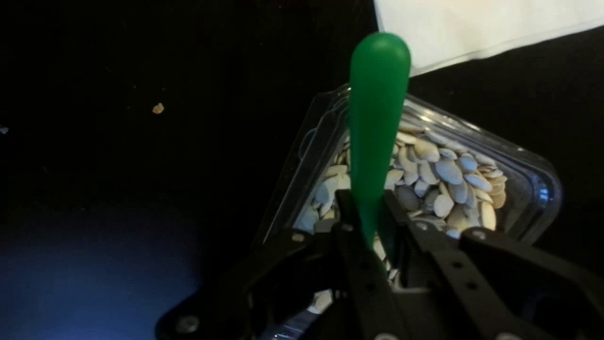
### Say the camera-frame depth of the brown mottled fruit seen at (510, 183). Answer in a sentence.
I'd need a view that shows the brown mottled fruit, and this one doesn't.

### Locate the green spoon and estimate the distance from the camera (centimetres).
(379, 113), 12.1 cm

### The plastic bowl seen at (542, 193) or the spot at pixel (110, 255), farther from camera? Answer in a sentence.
Of the plastic bowl seen at (542, 193) and the spot at pixel (110, 255), the one farther from the camera is the spot at pixel (110, 255).

